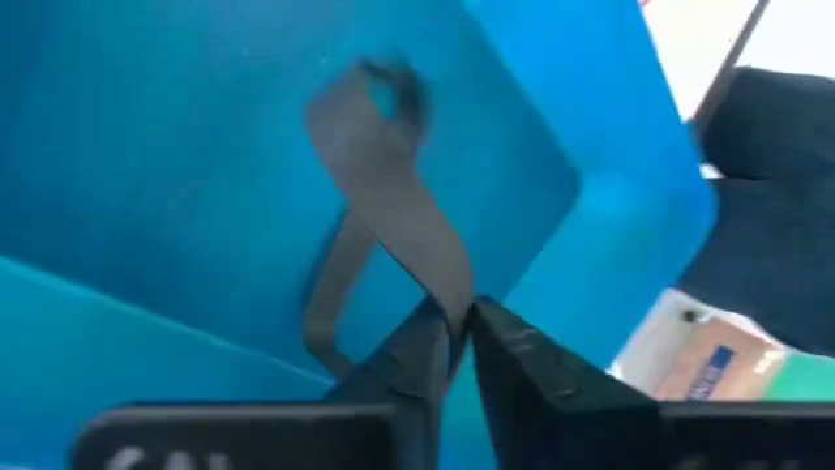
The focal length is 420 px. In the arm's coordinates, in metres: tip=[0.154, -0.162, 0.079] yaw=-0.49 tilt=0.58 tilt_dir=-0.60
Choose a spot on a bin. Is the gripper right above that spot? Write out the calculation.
Bin: pixel (196, 170)
Going straight down, the gripper lands at: (341, 222)
Gap right in the image ≈ -0.047 m
Gap up in the image ≈ 0.028 m
Image right, in the arm's axes = (cos(yaw), sin(yaw)) = (cos(-0.49), sin(-0.49)) = (0.882, -0.471)
Image up, in the arm's axes = (-sin(yaw), cos(yaw)) = (0.471, 0.882)
Move = gap right × image right + gap up × image up = -0.047 × (0.882, -0.471) + 0.028 × (0.471, 0.882) = (-0.028, 0.047) m
New position = tip + move = (0.154, -0.162) + (-0.028, 0.047) = (0.126, -0.115) m
Distance to move = √((-0.028)² + 0.047²) = 0.055 m
Lined up (within 0.02 m)? 0.055 ≥ 0.02, so no
